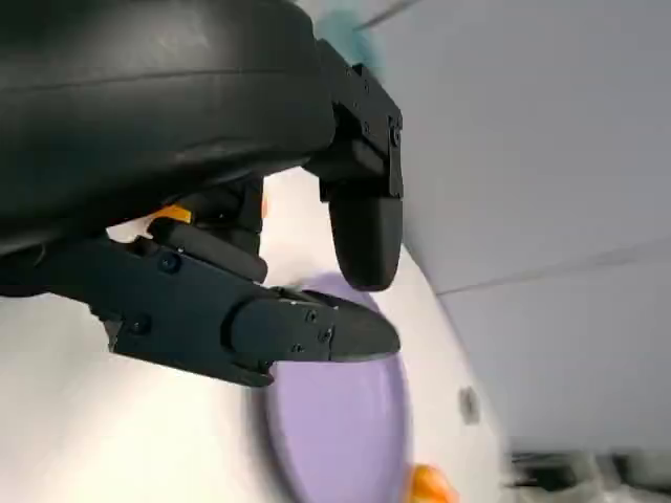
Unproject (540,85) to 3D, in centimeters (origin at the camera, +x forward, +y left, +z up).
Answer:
(41.4, -20.1, 17.0)

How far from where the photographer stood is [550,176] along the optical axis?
450mm

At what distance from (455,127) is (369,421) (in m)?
0.326

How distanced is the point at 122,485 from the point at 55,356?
0.218ft

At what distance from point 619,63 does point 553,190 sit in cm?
13.4

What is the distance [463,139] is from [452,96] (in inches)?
1.94

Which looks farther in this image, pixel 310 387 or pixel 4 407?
pixel 310 387

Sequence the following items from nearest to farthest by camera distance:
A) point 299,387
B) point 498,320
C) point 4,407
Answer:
point 4,407, point 299,387, point 498,320

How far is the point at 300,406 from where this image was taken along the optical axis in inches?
11.17

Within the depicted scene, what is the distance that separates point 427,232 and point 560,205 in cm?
15.9

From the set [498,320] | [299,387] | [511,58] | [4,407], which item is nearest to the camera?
[4,407]

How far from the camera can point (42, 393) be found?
0.168 meters

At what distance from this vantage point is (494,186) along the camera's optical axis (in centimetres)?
47.9

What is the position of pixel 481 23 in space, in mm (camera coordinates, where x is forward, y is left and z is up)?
(409, -141, 231)

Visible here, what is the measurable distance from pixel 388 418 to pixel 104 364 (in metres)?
0.249

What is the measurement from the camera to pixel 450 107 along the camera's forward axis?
1.497 feet

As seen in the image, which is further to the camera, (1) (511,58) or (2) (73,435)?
(1) (511,58)

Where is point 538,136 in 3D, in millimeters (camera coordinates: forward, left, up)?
(437, -210, 124)

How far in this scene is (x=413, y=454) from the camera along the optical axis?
42.7cm

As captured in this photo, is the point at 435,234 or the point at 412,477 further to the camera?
the point at 435,234

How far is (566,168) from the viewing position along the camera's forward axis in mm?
440

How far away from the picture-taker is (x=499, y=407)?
0.641 meters

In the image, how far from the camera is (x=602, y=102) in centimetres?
40.0
